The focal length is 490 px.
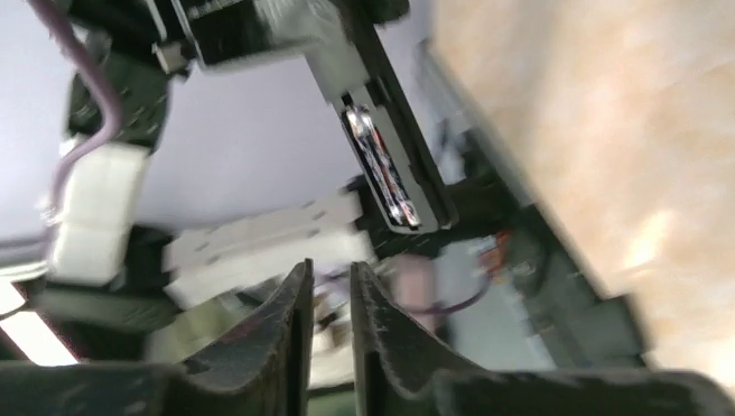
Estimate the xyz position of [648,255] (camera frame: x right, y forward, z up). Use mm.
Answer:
(170, 300, -28)

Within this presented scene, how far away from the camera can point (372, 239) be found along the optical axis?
1.524 ft

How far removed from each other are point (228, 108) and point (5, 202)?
1.324 feet

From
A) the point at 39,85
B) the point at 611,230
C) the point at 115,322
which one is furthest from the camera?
the point at 39,85

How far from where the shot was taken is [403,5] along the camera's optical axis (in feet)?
0.472

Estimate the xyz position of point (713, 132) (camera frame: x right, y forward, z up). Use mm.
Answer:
(164, 235, 36)

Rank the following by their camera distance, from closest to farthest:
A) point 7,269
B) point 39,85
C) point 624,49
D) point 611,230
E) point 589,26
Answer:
point 624,49 → point 589,26 → point 611,230 → point 39,85 → point 7,269

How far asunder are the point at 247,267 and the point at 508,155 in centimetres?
27.7

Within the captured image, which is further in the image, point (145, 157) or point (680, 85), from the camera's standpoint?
point (145, 157)

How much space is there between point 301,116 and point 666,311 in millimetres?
569

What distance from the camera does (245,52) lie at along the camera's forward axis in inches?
6.66

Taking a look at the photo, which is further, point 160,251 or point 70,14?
point 160,251

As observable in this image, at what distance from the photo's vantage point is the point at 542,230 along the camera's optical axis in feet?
1.405

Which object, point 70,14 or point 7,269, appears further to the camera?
point 7,269

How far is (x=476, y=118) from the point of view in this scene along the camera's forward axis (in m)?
0.541

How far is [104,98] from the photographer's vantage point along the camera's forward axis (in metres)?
0.274

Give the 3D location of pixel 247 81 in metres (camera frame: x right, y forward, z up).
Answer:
(-0.174, 0.685, 0.182)

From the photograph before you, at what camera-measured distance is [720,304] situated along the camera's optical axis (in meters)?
0.251

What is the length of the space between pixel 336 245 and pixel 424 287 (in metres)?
0.479

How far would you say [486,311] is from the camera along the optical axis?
2.062ft

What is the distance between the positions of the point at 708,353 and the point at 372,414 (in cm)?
27.6

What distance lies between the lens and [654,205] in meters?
0.286
